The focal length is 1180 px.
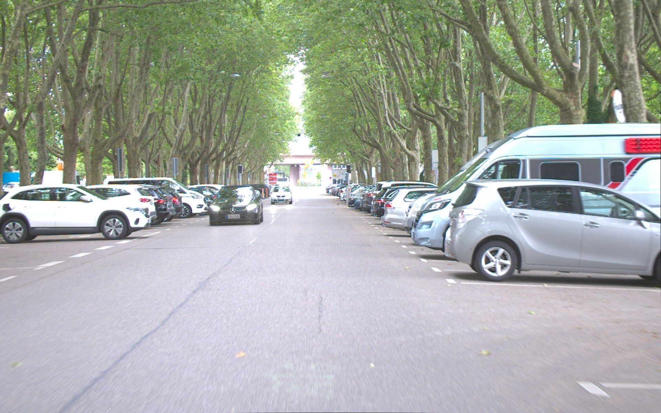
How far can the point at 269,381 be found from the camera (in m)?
9.15

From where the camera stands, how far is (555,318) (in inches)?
540

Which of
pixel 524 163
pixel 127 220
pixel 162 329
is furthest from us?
pixel 127 220

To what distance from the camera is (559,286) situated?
18.1 m

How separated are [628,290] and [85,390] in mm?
10942

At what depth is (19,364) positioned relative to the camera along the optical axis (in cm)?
1015

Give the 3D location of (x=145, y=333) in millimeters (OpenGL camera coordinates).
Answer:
(-1872, -1338, -12107)

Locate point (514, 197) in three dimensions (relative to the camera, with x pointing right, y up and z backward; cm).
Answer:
(289, 7, -1836)

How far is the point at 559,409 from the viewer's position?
8178 mm

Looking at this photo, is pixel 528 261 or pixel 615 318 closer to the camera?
pixel 615 318

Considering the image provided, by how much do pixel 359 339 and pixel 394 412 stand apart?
146 inches

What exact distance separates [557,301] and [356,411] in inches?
323

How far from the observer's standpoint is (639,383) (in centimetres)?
929

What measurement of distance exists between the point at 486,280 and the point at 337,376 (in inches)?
369

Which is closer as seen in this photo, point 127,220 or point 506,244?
point 506,244

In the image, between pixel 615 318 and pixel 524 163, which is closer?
pixel 615 318

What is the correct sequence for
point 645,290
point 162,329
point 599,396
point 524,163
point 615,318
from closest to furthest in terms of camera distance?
1. point 599,396
2. point 162,329
3. point 615,318
4. point 645,290
5. point 524,163

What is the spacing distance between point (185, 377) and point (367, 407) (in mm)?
1933

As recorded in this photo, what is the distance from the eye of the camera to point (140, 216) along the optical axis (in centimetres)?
3267

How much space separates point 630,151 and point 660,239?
510cm

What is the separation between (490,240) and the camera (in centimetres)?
1811

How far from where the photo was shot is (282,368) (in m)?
9.79

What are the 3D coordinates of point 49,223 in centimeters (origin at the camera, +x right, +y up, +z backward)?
(-770, -59, -3255)
